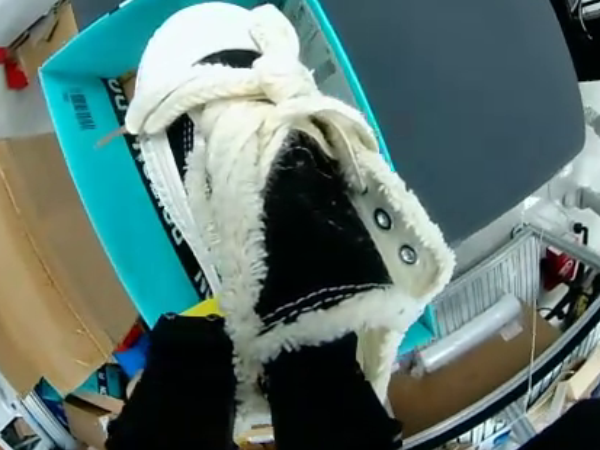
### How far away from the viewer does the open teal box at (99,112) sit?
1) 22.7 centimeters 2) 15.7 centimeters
1

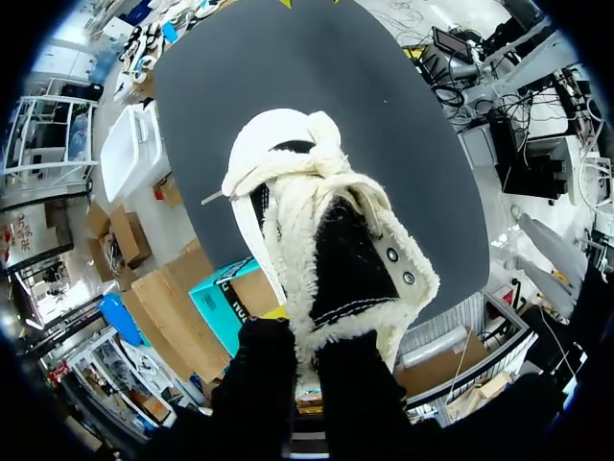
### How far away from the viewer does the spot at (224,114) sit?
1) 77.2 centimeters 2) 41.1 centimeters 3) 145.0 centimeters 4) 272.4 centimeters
2

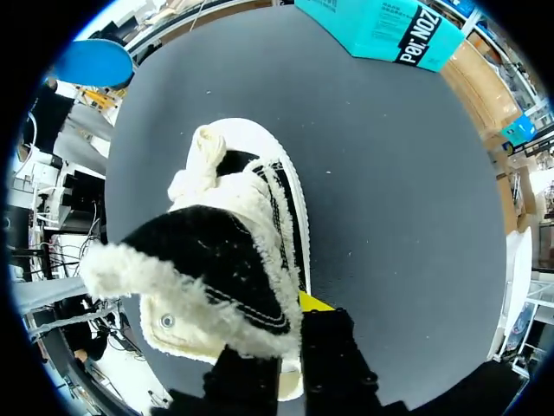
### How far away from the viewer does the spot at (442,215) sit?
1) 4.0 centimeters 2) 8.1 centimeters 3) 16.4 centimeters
3

